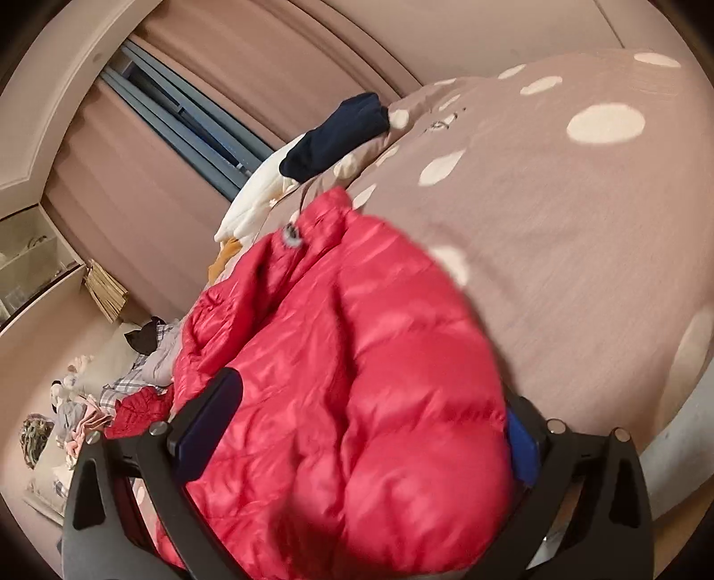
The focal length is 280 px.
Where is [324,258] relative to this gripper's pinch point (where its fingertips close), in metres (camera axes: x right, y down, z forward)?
(-0.036, -0.071, 0.151)

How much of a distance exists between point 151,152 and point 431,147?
1.677 metres

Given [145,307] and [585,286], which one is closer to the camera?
[585,286]

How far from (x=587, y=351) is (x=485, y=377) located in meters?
0.046

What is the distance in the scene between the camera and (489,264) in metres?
0.153

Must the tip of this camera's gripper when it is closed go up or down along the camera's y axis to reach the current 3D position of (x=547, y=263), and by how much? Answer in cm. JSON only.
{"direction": "up", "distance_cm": 5.1}

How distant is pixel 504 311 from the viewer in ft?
0.411

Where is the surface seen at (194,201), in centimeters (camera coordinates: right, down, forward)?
(-95.7, -52.6, 133.2)

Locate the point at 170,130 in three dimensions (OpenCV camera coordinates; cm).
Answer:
(-108.0, -92.5, 109.1)

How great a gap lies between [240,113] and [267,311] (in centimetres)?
138.2

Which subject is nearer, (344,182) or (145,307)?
(344,182)

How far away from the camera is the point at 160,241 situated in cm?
138.0

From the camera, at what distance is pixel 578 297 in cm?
9.4

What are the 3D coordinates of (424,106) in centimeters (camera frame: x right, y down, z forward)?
(16.8, -47.3, 57.3)

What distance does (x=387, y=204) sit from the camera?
0.336 metres

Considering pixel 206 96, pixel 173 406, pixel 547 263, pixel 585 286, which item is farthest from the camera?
pixel 206 96

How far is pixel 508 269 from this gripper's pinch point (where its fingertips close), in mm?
98

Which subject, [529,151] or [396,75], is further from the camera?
[396,75]

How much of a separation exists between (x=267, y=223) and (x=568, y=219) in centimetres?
65.4

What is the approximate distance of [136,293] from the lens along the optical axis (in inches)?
57.28

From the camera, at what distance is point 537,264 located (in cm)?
12.4

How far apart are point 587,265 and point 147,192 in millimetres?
1901

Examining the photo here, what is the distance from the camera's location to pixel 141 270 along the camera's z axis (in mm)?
1408

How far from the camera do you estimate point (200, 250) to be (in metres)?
1.469

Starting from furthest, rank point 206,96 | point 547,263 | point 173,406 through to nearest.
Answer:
point 206,96, point 173,406, point 547,263

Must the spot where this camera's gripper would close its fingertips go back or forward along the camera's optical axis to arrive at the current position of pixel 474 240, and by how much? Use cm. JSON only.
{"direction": "forward", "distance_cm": 4.6}

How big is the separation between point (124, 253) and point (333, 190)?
181.1 centimetres
